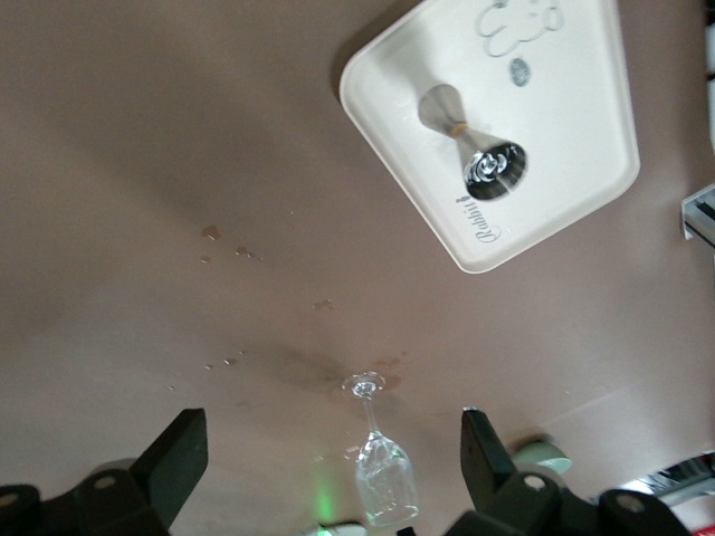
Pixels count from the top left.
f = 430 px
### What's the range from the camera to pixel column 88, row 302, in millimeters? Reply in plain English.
The camera sees pixel column 88, row 302 at a depth of 457 mm.

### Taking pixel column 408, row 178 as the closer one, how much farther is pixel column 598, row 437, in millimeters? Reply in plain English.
The range offset of pixel column 598, row 437 beyond pixel column 408, row 178 is 637 mm.

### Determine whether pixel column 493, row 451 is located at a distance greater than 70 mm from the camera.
Yes

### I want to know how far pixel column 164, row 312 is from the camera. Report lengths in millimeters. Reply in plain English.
The distance from the camera to pixel column 164, row 312 comes out to 490 mm.

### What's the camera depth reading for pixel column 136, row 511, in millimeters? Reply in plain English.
The picture puts pixel column 136, row 511 at a depth of 88 mm.

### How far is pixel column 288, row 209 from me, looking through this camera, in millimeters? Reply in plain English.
From where the picture was taken, pixel column 288, row 209 is about 429 mm away.

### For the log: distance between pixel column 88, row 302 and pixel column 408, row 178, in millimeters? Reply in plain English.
In the real scene, pixel column 88, row 302 and pixel column 408, row 178 are separated by 360 mm, point to point.

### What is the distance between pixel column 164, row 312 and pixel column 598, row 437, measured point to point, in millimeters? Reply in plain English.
Between pixel column 164, row 312 and pixel column 598, row 437, the distance is 1061 mm.

